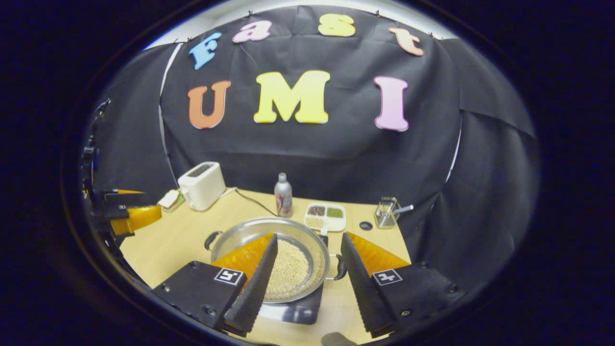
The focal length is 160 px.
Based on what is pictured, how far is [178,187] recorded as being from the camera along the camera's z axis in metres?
0.877

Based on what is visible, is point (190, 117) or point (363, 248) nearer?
point (363, 248)

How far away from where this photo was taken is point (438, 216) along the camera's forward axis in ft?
2.185

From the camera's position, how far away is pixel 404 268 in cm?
6.6

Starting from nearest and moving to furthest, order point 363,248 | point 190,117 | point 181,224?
point 363,248 → point 181,224 → point 190,117

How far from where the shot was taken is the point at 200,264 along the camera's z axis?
6.6 cm

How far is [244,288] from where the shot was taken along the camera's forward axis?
6.2cm

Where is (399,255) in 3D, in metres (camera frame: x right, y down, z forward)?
(0.304, 0.300, 0.393)

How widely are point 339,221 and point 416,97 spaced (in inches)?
29.37

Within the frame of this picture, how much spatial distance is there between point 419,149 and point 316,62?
688 millimetres

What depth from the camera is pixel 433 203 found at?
2.419 feet

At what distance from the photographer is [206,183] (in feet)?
1.880

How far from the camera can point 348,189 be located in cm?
76.5

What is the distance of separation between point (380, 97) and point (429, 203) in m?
0.758

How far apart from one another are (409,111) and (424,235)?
2.852ft

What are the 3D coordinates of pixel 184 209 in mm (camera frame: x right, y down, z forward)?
(-603, 179, 557)

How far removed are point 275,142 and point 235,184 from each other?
0.371 m

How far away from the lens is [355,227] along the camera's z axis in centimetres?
55.0

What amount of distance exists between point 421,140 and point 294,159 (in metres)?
0.645

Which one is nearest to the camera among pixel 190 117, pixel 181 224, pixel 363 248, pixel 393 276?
pixel 393 276

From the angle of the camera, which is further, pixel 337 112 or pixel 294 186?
pixel 294 186

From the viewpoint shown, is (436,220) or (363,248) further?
(436,220)

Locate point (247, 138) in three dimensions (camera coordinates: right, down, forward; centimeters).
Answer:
(-29.7, -21.6, 69.8)
